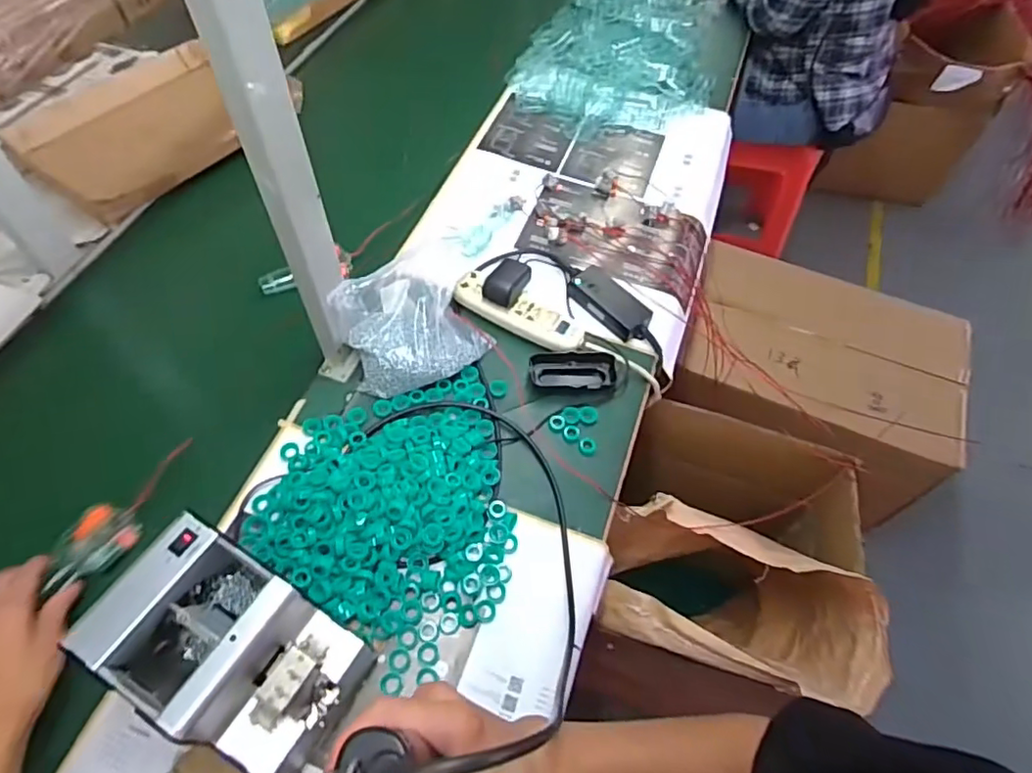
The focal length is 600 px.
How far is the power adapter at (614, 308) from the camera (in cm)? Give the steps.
Endpoints: (573, 277), (643, 334)
True span ≈ 12.5 cm
Span in pixels = √((643 - 573)² + (334 - 277)²) = 90 px
Distance from the camera = focal length × true span / span in pixels = 600 × 12.5 / 90 = 83.3 cm
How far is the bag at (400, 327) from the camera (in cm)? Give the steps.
Endpoints: (360, 388), (488, 336)
True span ≈ 17.1 cm
Span in pixels = √((488 - 360)² + (388 - 336)²) = 138 px
Distance from the camera = focal length × true span / span in pixels = 600 × 17.1 / 138 = 74.3 cm
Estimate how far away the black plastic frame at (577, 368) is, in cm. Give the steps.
Endpoints: (528, 371), (616, 371)
True span ≈ 11.4 cm
Span in pixels = 616 - 528 = 88 px
Distance from the camera = focal length × true span / span in pixels = 600 × 11.4 / 88 = 77.7 cm
